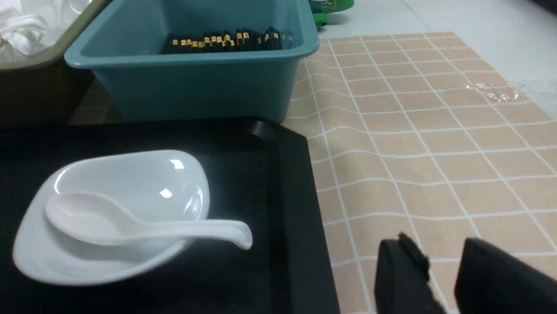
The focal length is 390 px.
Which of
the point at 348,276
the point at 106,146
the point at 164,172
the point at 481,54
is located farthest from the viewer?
the point at 481,54

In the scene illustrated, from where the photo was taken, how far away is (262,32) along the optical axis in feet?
1.987

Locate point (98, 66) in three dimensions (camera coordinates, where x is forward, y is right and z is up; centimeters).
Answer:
(33.3, -15.8, 8.2)

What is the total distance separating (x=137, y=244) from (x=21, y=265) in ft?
0.219

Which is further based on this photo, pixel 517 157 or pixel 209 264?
pixel 517 157

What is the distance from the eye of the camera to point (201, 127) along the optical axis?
0.392 metres

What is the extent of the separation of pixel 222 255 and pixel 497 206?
21.5 centimetres

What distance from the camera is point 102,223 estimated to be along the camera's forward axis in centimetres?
28.9

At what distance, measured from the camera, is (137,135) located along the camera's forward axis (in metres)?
0.387

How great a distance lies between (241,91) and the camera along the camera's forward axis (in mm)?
375

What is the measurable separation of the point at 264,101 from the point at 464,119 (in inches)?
8.17

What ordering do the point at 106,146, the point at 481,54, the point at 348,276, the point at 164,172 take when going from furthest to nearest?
the point at 481,54 → the point at 106,146 → the point at 164,172 → the point at 348,276

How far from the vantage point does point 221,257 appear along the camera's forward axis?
0.897 feet

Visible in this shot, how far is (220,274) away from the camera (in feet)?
0.862

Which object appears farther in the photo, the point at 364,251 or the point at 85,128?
the point at 85,128

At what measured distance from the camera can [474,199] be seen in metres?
0.318

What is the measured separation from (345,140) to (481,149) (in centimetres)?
12.6

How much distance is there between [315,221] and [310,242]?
0.019 metres

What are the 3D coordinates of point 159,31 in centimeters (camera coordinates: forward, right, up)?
(56.1, -18.1, 18.8)

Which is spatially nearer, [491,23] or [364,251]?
[364,251]

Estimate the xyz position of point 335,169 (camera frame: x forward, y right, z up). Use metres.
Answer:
(0.346, 0.043, -0.005)

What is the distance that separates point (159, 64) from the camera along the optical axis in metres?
0.335

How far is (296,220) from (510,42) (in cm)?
48.9
